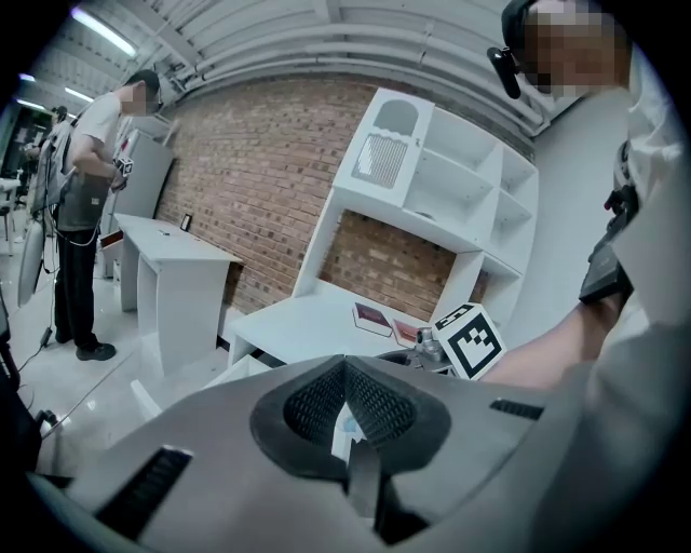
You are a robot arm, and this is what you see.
The image puts the surface at (350, 232) at a depth of 961 millimetres.
The straight-line distance between the surface at (352, 312) and the surface at (335, 212) is 522 millimetres.
The surface at (302, 241) lies at roughly 1014 millimetres from the camera.
